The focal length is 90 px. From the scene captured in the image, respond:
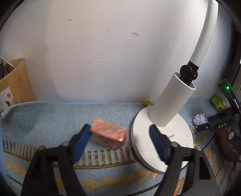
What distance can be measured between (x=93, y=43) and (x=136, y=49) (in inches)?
2.86

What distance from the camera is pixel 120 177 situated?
100mm

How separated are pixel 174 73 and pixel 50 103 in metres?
0.232

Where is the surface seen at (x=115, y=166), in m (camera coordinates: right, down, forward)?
(-0.007, 0.097, 0.111)

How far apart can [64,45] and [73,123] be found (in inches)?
5.26

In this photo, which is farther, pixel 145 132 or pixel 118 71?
pixel 118 71

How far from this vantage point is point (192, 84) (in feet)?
0.351

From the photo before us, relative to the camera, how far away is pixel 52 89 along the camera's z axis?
0.158m

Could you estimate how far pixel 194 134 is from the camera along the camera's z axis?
177 millimetres

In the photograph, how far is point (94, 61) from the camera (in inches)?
5.69

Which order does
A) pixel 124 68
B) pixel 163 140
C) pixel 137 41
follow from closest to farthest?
pixel 163 140
pixel 137 41
pixel 124 68

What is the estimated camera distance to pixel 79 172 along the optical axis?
0.093 m

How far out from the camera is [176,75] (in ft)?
0.352

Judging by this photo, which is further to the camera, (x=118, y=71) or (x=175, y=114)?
(x=118, y=71)

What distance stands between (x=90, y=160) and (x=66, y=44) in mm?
182

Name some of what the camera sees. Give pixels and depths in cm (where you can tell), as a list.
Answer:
- orange wrapped packet [109,135]: 9.2 cm
- paper ball [199,119]
- cardboard box [14,84]
- light-blue patterned cloth [45,117]: 13.5 cm

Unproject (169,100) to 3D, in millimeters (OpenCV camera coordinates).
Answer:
(74, -1, 125)

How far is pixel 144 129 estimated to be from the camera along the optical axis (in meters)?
0.149
